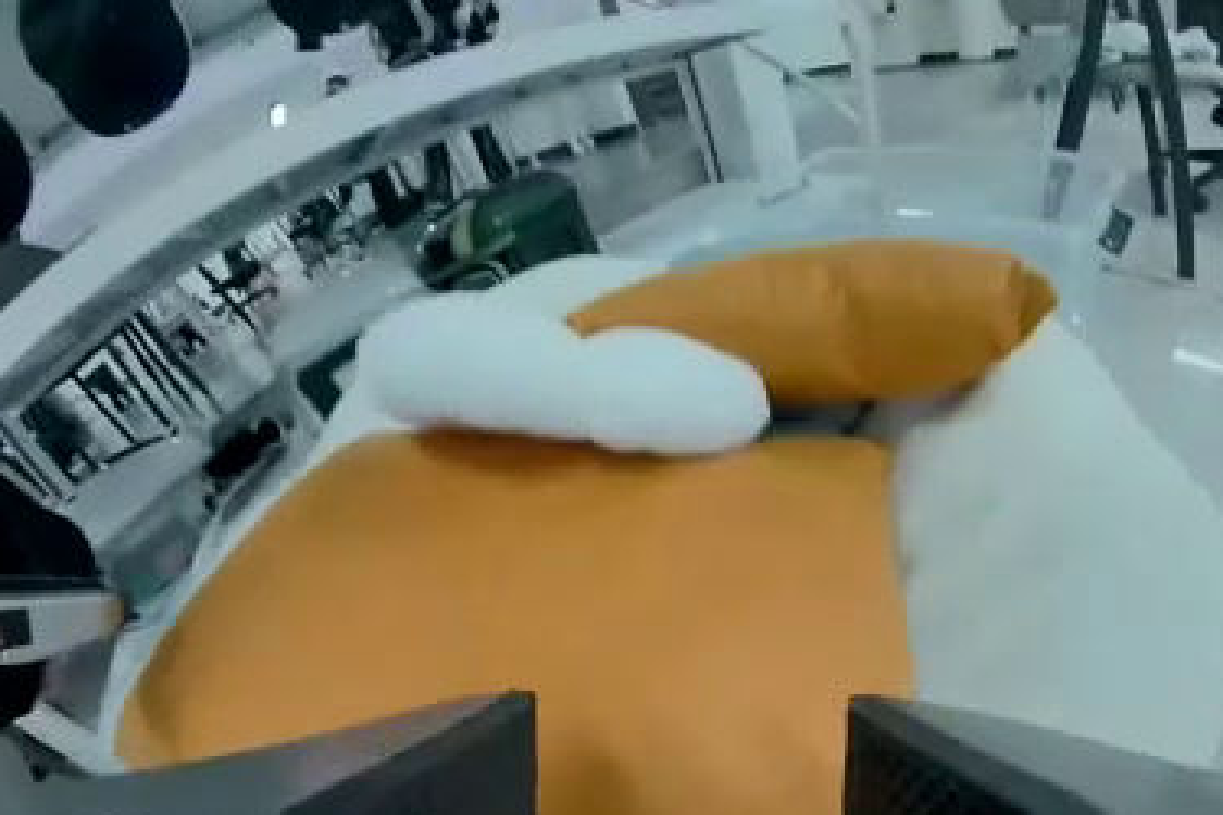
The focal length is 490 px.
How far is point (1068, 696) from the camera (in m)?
0.194
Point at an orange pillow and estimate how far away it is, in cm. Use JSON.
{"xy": [852, 317], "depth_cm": 30.7}
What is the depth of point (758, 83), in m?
1.262
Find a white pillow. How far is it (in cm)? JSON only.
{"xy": [454, 360], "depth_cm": 27.2}
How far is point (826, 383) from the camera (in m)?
0.330
